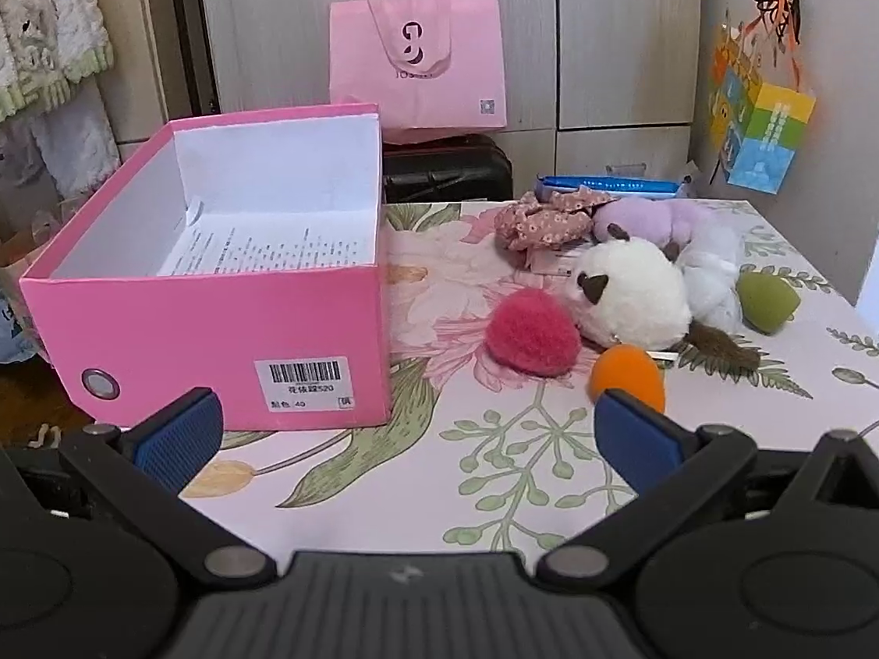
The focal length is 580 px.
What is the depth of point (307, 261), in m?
0.488
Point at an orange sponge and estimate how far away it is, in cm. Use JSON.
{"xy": [627, 369], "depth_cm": 30.8}
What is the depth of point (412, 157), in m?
1.039
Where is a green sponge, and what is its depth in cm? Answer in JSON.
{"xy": [770, 302], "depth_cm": 35.7}
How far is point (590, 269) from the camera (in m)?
0.356
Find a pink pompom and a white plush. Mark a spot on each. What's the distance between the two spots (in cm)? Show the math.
Pink pompom: at (532, 334), depth: about 34.2 cm
White plush: at (644, 309), depth: about 33.6 cm
Gap across the image: about 7.2 cm
Depth gap = 34.2 - 33.6 = 0.6 cm
Distance = sqrt(gap across the image^2 + depth gap^2) = sqrt(7.2^2 + 0.6^2) = 7.2 cm
